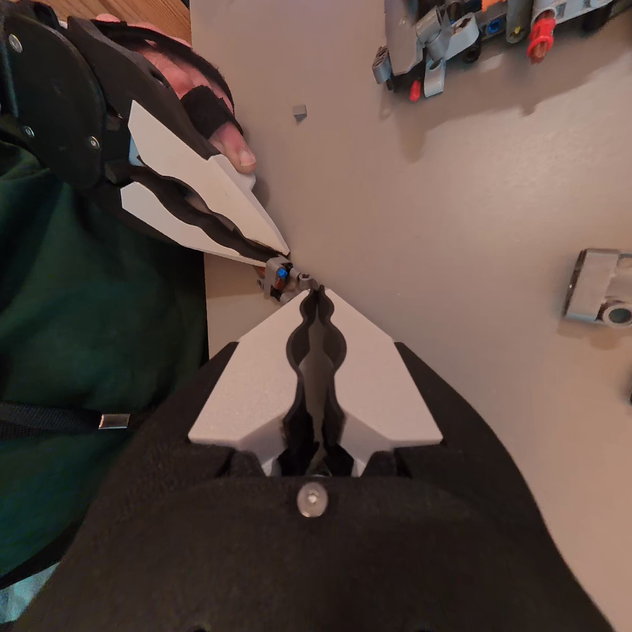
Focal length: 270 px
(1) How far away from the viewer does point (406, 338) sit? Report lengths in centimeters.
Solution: About 12.6 cm.
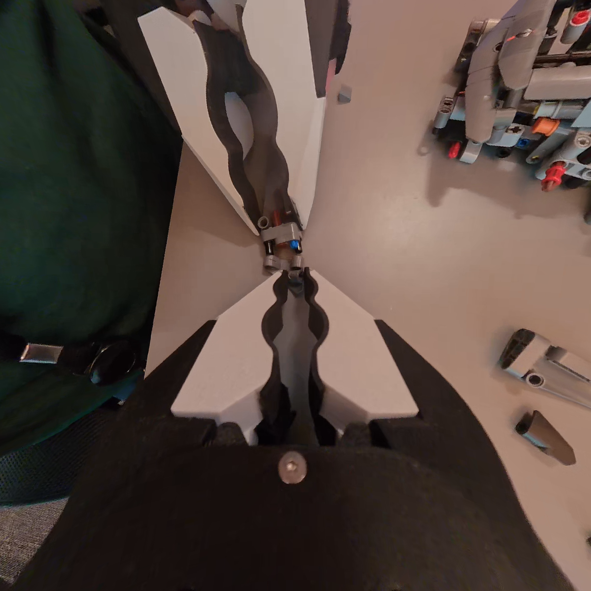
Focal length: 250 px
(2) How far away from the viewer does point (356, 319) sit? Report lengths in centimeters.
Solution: About 9.5 cm.
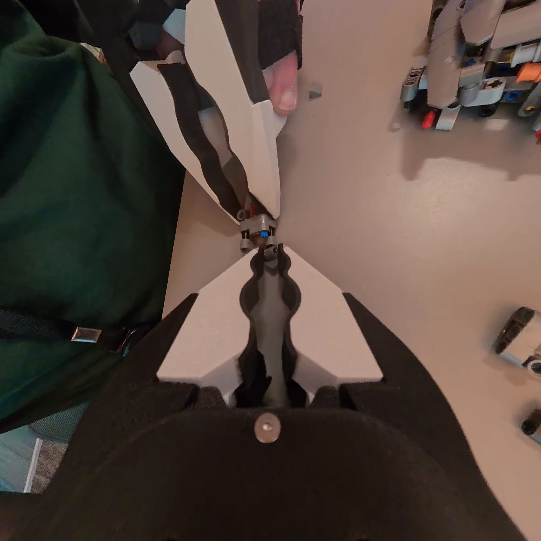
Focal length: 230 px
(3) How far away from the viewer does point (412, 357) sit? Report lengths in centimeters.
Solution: About 6.9 cm.
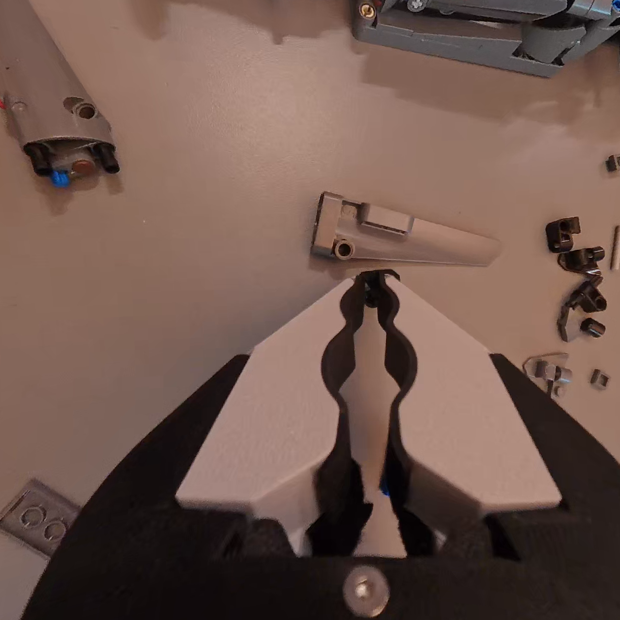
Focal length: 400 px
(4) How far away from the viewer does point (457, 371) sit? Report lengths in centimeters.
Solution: About 8.5 cm.
